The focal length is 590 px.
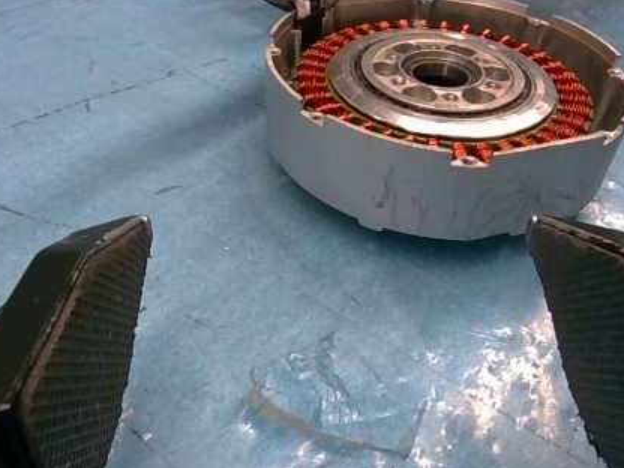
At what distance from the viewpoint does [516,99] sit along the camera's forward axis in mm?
149

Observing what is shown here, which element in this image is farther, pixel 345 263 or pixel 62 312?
pixel 345 263

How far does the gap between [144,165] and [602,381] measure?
123 mm

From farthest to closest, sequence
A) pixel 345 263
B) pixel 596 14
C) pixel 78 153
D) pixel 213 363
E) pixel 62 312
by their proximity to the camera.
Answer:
pixel 596 14
pixel 78 153
pixel 345 263
pixel 213 363
pixel 62 312

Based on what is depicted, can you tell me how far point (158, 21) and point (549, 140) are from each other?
162mm

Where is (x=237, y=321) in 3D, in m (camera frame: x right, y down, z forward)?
(-0.016, 0.018, 0.126)

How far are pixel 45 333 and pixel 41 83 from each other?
0.497 ft

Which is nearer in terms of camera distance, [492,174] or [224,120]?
[492,174]

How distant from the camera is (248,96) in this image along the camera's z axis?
19.3cm

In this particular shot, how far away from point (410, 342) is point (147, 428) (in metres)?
0.054

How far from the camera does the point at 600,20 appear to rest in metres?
0.252

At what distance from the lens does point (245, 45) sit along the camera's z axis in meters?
0.219

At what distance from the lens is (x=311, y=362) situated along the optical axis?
12.0 cm

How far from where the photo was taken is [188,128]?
0.177m

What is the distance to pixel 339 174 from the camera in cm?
13.4

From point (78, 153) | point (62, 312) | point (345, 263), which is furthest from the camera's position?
point (78, 153)

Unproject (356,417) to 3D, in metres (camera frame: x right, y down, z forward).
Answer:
(0.008, 0.034, 0.112)

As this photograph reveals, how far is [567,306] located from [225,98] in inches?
5.13

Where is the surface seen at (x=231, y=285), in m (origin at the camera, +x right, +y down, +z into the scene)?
(-0.018, 0.011, 0.133)

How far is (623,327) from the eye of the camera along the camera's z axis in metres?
0.078

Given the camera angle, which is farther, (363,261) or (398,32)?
(398,32)

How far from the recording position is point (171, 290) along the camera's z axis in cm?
13.1
